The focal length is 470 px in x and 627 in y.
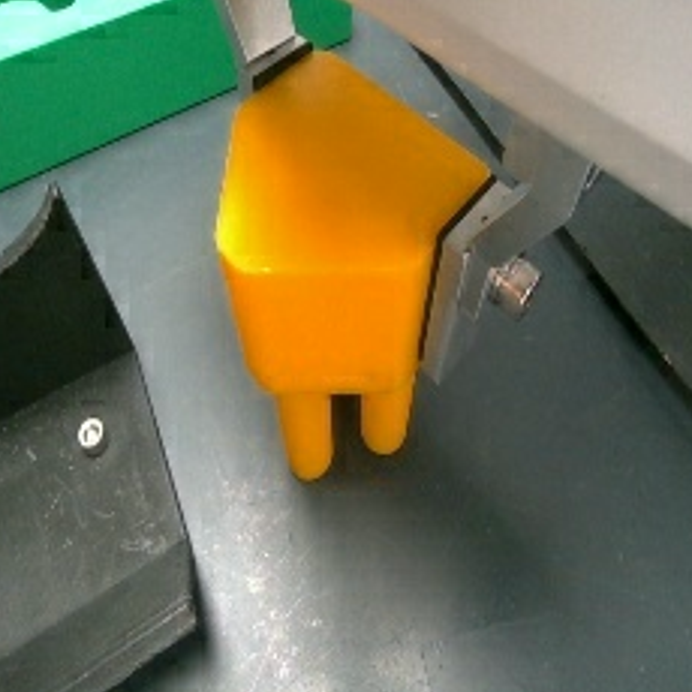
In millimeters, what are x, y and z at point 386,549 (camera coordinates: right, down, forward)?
(15, 58, 177)

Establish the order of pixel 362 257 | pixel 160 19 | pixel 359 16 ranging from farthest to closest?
pixel 359 16 > pixel 160 19 > pixel 362 257

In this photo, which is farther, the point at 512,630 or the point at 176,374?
the point at 176,374

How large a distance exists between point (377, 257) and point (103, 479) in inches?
5.15

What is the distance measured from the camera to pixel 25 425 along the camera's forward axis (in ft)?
0.608

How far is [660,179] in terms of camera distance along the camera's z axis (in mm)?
62

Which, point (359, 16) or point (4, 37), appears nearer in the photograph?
point (4, 37)

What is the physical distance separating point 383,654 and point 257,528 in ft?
0.188

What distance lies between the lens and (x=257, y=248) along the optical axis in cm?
11.6

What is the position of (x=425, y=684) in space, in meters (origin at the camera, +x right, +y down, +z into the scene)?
(0.027, 0.087, 0.159)

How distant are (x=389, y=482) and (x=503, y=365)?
0.223ft

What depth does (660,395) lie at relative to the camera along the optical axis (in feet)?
0.681

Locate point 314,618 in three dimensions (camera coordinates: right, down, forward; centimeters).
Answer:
(-1.1, 7.3, 16.7)

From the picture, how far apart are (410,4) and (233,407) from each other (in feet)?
0.498

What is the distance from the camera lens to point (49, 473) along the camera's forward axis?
0.178m

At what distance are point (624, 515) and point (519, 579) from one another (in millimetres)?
49

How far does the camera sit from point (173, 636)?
0.131 m

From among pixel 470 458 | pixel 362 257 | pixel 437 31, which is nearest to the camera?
pixel 437 31

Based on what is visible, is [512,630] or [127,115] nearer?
[512,630]

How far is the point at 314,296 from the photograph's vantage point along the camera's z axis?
0.398 ft

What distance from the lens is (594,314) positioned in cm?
22.5

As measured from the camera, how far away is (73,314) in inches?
6.89

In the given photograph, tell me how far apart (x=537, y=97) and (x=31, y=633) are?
189mm
